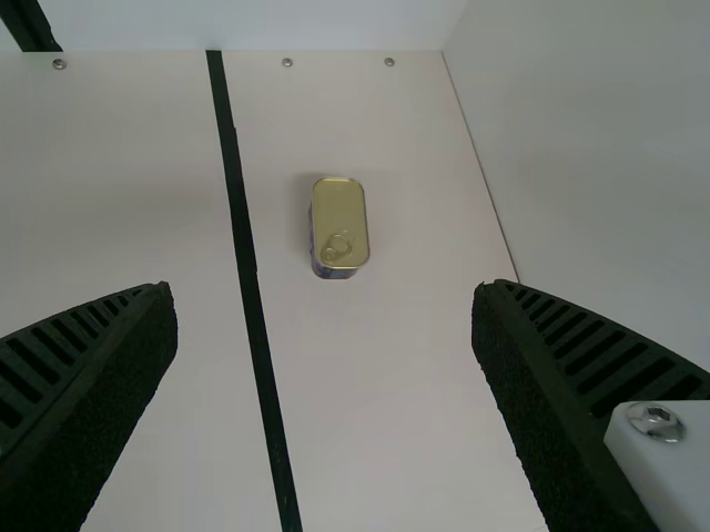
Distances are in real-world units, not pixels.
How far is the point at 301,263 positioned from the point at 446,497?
276 millimetres

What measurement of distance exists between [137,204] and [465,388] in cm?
39.6

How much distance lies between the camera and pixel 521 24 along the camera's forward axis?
0.468 m

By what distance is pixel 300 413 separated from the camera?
0.419 m

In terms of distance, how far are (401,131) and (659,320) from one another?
35.4 centimetres

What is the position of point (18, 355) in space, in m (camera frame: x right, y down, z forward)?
(-0.064, 0.017, 0.082)

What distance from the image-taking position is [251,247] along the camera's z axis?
463 mm

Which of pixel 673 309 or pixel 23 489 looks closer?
pixel 23 489

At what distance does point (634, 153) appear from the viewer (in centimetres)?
37.0

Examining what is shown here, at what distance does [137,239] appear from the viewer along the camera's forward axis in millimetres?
439

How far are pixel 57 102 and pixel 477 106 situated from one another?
19.39 inches

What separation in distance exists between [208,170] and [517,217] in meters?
0.362

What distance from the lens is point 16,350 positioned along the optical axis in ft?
0.269

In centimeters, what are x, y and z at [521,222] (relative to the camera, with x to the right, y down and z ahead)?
(19.7, -5.1, 51.5)

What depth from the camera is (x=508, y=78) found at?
1.646 feet

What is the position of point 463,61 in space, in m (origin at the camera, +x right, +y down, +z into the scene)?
(0.143, -0.272, 0.577)

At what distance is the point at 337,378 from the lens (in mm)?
438

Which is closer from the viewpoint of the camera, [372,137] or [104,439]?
[104,439]

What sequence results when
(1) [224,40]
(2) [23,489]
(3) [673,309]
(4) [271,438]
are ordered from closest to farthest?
1. (2) [23,489]
2. (3) [673,309]
3. (4) [271,438]
4. (1) [224,40]

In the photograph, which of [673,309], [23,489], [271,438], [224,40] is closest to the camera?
[23,489]

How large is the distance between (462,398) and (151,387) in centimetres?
41.0

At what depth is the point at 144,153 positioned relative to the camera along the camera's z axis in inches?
18.58

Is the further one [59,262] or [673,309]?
[59,262]
